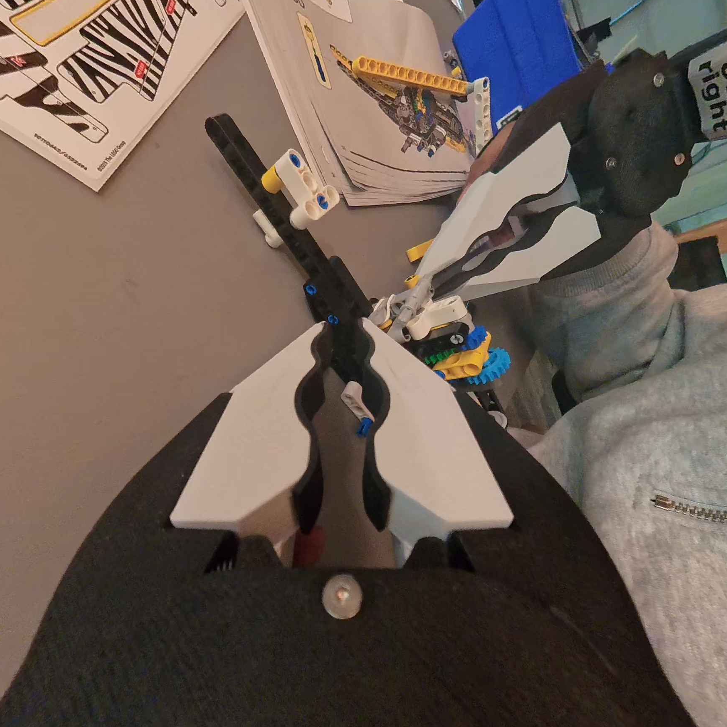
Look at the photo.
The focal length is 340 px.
- Range to the white T-piece at (307, 185)? Measure in inches. Roughly is fine.
- 5 in
- Find the distance between the yellow beam at (412, 72) and the camera. Measure in inches. Roughly is fine.
- 10 in
- For the spot at (17, 278) and the long black beam at (250, 167), which is farther from the camera?
- The long black beam at (250, 167)
